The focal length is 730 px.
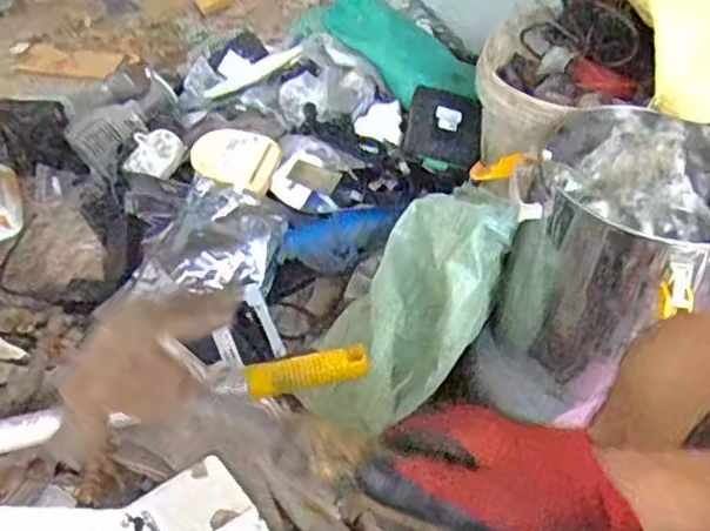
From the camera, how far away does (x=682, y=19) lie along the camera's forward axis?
101.4 cm

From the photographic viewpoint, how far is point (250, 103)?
137.1 centimetres

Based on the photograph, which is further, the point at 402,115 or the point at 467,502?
the point at 402,115

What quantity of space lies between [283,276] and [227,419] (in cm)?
84.6

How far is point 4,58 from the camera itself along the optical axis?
1.749 metres

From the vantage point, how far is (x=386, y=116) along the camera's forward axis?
51.95 inches

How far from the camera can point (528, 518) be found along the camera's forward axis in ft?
1.132

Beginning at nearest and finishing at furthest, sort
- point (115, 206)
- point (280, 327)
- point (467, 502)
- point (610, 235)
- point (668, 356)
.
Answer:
point (467, 502), point (668, 356), point (610, 235), point (280, 327), point (115, 206)

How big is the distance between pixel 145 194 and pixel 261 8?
104.2cm

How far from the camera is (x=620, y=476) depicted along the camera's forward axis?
36.0cm

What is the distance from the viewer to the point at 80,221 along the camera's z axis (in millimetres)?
1364

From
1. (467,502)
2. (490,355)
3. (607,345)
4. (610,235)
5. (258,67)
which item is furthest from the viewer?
(258,67)

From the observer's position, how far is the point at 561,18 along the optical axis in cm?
110.2

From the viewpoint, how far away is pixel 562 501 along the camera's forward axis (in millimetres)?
355

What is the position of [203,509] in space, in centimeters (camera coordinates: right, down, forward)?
(-11.2, 18.0, 53.9)

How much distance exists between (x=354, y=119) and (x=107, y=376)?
1.052m

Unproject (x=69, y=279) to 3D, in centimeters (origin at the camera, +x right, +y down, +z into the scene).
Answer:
(-48.2, 2.3, 123.3)

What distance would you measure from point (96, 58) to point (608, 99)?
131.4cm

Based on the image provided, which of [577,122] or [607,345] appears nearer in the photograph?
[607,345]

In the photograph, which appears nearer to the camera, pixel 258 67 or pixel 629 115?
pixel 629 115

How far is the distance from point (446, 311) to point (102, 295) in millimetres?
581

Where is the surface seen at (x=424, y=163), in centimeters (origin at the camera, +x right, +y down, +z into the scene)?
(11.9, -17.3, 124.3)

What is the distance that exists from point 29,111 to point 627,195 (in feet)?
3.582
